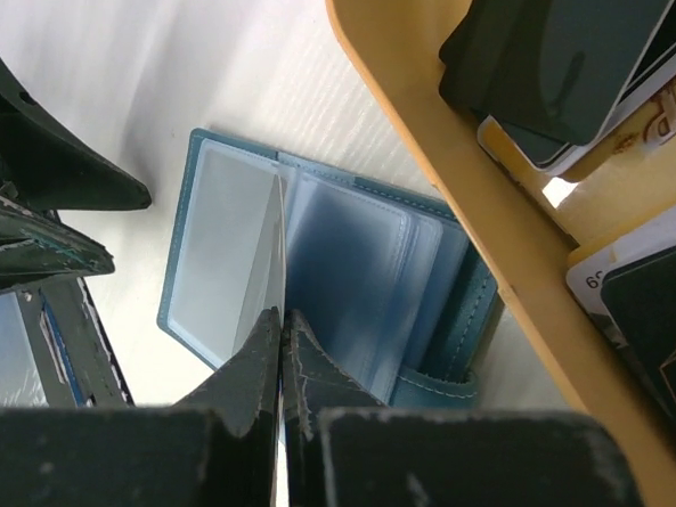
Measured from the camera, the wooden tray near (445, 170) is 10.8 centimeters away.
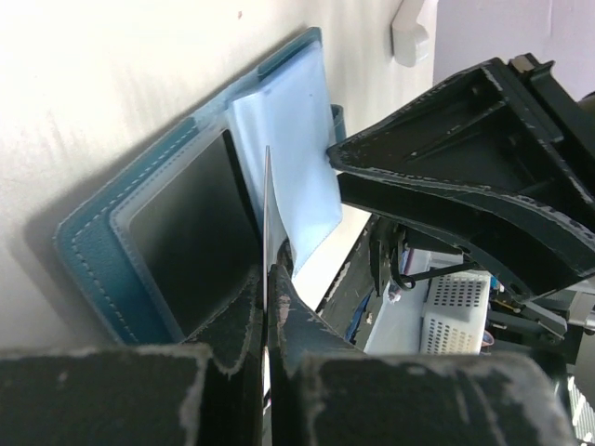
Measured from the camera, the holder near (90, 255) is 9.0 centimeters away.
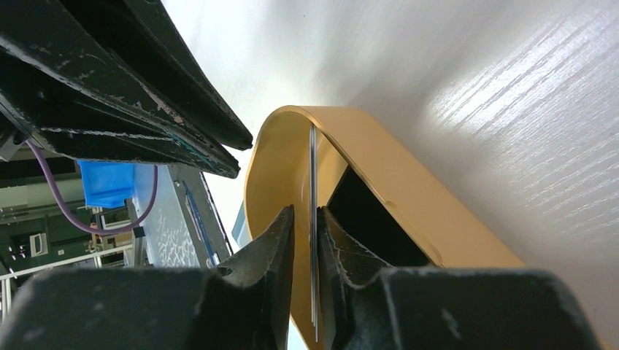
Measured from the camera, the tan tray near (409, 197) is 11.1 centimeters away.
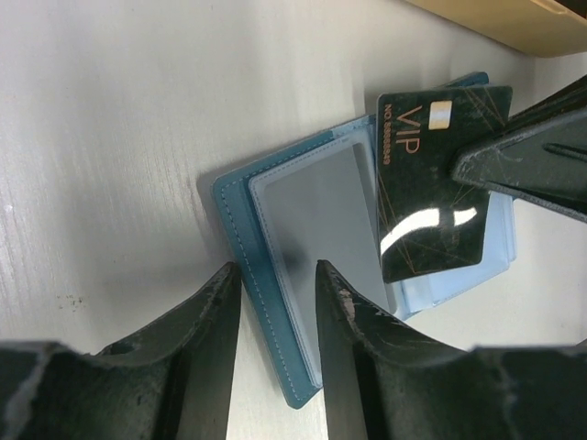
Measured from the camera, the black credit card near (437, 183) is 17.4 centimeters away.
